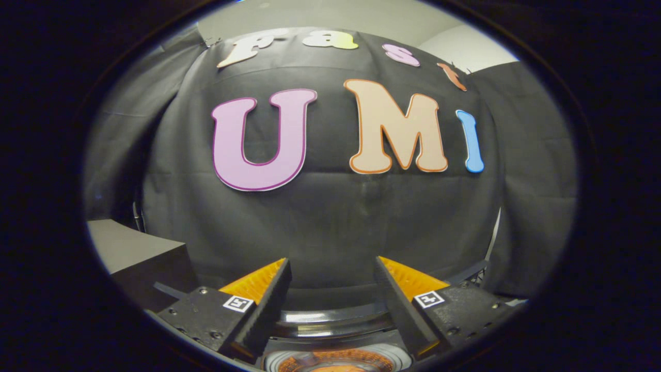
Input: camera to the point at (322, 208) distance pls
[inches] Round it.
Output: 15 in
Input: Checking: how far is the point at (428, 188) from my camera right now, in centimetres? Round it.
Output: 42 cm
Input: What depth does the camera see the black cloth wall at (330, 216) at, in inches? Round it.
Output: 15 in
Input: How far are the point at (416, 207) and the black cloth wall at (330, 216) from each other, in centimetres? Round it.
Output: 23 cm
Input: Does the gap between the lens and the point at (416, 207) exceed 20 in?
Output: no
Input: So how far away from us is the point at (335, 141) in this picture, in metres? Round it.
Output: 0.38 m
